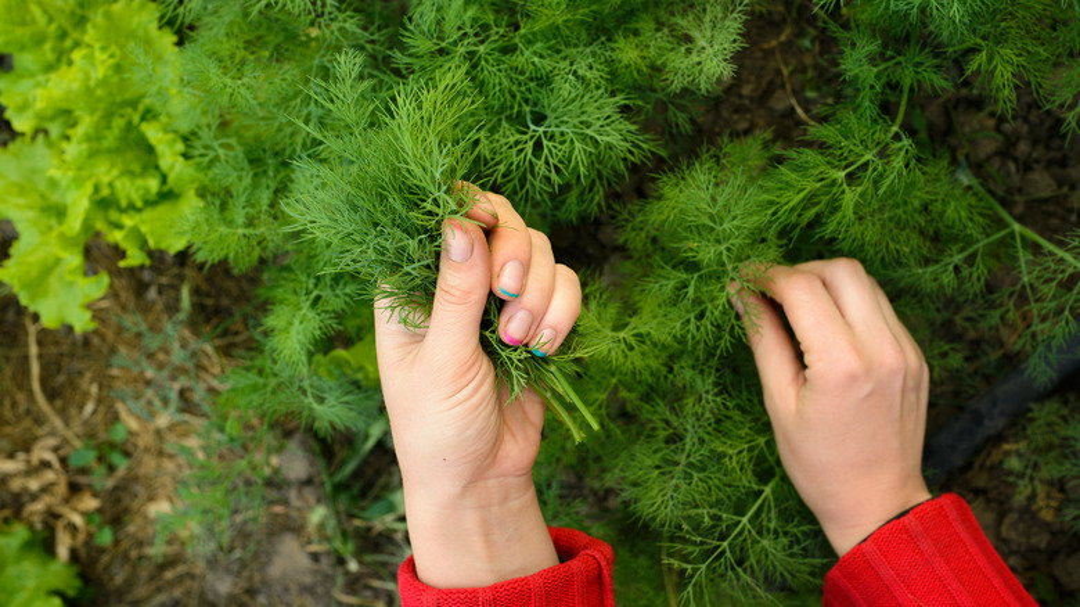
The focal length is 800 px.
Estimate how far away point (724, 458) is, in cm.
48.7
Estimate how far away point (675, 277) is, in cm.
47.3
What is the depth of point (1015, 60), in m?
0.43
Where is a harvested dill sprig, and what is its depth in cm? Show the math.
Location: (405, 204)
Endpoints: (327, 79), (576, 437)
Size in pixels = sqrt((576 - 327)**2 + (437 - 79)**2) = 436 px
Actual size ~ 18.5 cm
Distance from the camera = focal length * actual size / size in pixels = 800 * 18.5 / 436 = 33.9 cm
